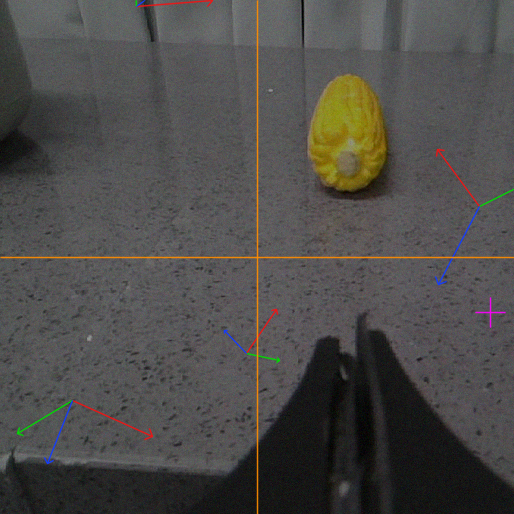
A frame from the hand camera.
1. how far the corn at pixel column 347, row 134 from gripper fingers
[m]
0.236m.
